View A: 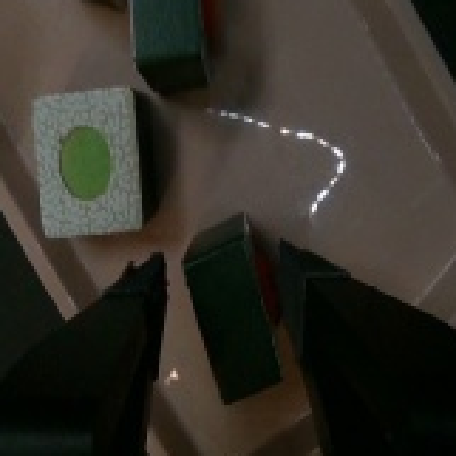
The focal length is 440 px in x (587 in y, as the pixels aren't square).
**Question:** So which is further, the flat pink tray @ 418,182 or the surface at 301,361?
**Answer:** flat pink tray @ 418,182

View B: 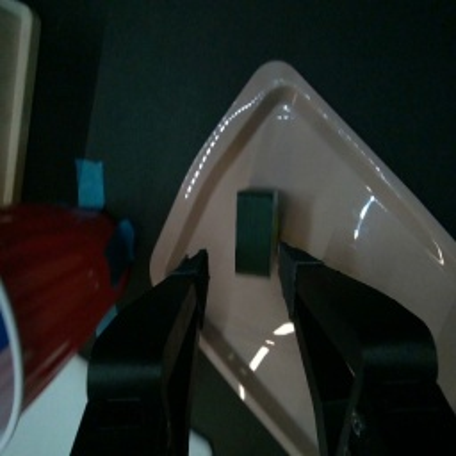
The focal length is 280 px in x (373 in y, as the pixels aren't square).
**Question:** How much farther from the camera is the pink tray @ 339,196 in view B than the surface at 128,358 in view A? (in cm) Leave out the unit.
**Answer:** 8.3

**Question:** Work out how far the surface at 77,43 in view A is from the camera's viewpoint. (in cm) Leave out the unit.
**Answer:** 15.8

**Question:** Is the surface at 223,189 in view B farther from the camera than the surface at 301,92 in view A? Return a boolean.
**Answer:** True

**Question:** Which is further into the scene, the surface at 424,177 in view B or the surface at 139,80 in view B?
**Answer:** surface at 139,80 in view B

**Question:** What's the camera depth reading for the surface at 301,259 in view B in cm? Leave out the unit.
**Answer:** 12.0

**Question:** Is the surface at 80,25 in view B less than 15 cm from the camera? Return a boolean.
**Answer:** False

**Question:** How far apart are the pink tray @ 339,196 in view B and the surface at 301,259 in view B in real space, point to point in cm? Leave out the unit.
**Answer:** 7.3

